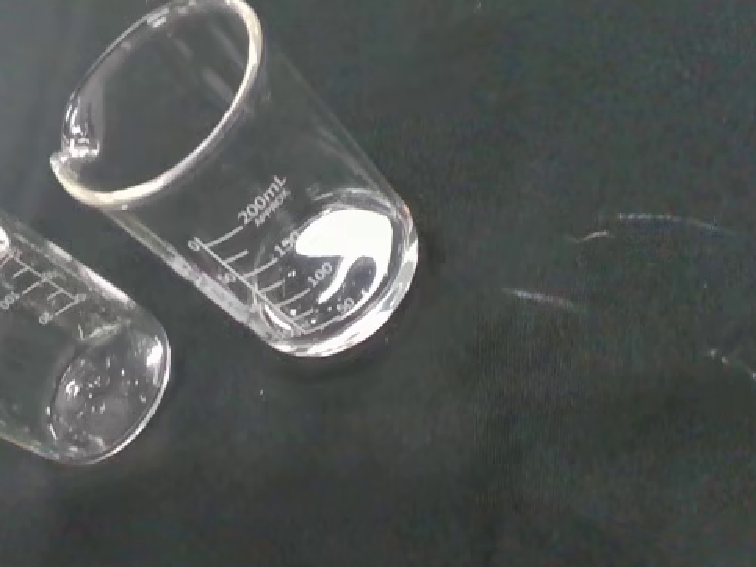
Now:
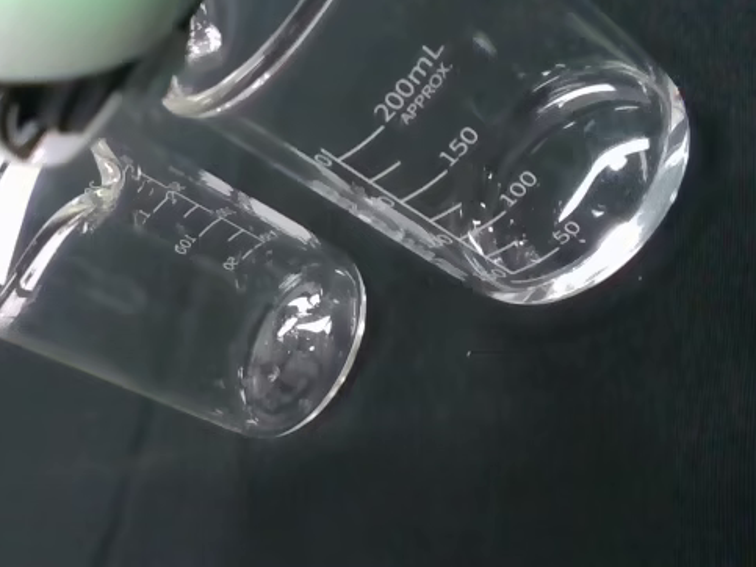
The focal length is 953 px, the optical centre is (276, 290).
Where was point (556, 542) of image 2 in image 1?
[335, 522]
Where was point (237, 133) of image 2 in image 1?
[125, 222]
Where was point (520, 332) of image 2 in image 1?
[301, 376]
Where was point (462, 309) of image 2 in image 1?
[254, 359]
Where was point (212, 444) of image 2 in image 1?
[19, 474]
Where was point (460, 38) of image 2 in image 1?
[294, 172]
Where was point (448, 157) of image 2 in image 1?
[279, 250]
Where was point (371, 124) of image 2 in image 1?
[233, 224]
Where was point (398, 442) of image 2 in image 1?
[205, 461]
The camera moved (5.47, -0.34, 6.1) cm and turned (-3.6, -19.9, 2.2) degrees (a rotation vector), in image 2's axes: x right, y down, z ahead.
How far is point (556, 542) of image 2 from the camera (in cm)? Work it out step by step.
In image 1: (335, 522)
Lens distortion: small
Without the rotation = (335, 522) rotated by (3.6, 19.9, -2.2) degrees = (695, 467)
Shift in x = 695 - 556 = 139 px
Pixels from centre = 695 - 276 = 419 px
Depth = (focal length * move right - pixels from centre * move ahead) / shift = (953 * 5.47 - 419 * 6.1) / 139 = (5212.91 - 2555.9) / 139 = 2657.01 / 139 = 19.1 cm
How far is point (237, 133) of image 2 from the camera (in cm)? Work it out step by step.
In image 1: (125, 222)
Lens distortion: small
Without the rotation = (125, 222) rotated by (3.6, 19.9, -2.2) degrees = (456, 160)
Shift in x = 456 - 237 = 219 px
Pixels from centre = 456 - 276 = 180 px
Depth = (focal length * move right - pixels from centre * move ahead) / shift = (953 * 5.47 - 180 * 6.1) / 219 = (5212.91 - 1098) / 219 = 4114.91 / 219 = 18.8 cm
